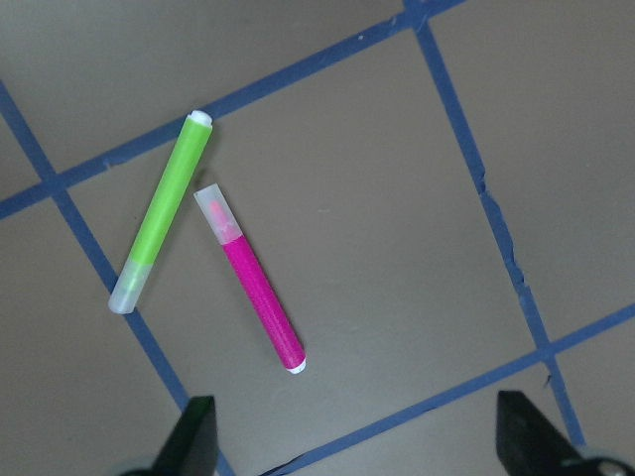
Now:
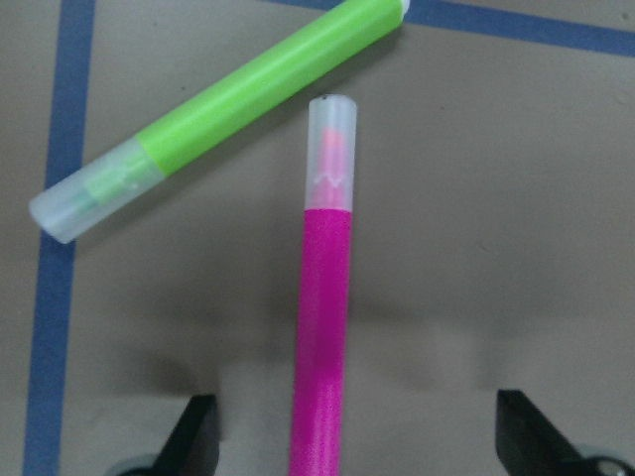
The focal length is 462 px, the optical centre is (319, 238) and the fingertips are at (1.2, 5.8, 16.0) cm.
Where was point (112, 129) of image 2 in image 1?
[118, 254]
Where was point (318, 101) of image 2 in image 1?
[197, 193]
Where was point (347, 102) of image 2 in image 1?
[210, 186]
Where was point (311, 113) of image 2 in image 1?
[197, 200]
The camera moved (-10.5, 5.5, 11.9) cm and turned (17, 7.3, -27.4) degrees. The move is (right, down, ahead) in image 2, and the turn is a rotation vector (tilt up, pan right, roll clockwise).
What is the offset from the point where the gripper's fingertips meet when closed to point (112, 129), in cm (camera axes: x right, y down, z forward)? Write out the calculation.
Same point in image 1: (118, 254)
Lens distortion: small
Corrected for the turn = (118, 254) rotated by (-17, -7.3, 27.4) degrees = (23, 276)
Shift in y = 276 - 129 = 147 px
Pixels from centre = 276 - 238 = 38 px
Depth = (focal length × move down - pixels from centre × move ahead) / shift = (462 × 5.5 - 38 × 11.9) / 147 = (2541 - 452.2) / 147 = 2088.8 / 147 = 14.2 cm
Right of the camera = (x - centre x) × depth / focal length = (112 - 319) × 14.2 / 462 = -6.4 cm
Down from the camera = (y - centre y) × depth / focal length = (129 - 238) × 14.2 / 462 = -3.4 cm
From the fingertips = (right, down, depth) - fingertips = (-6.4, -3.4, 14.2) - (1.2, 5.8, 16.0) = (-7.6, -9.2, -1.8) cm
Between the fingers? no
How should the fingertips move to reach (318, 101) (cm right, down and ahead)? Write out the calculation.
Same point in image 1: (197, 193)
Lens distortion: small
Corrected for the turn = (197, 193) rotated by (-17, -7.3, 27.4) degrees = (137, 259)
Shift in x = 137 - 318 = -181 px
Pixels from centre = 137 - 319 = -182 px
Depth = (focal length × move right - pixels from centre × move ahead) / shift = (462 × (-10.5) - (-182) × 11.9) / (-181) = (-4851 - (-2165.8)) / (-181) = -2685.2 / (-181) = 14.8 cm
Right of the camera = (x - centre x) × depth / focal length = (318 - 319) × 14.8 / 462 = 0.0 cm
Down from the camera = (y - centre y) × depth / focal length = (101 - 238) × 14.8 / 462 = -4.4 cm
From the fingertips = (right, down, depth) - fingertips = (0.0, -4.4, 14.8) - (1.2, 5.8, 16.0) = (-1.2, -10.2, -1.2) cm
Between the fingers? no
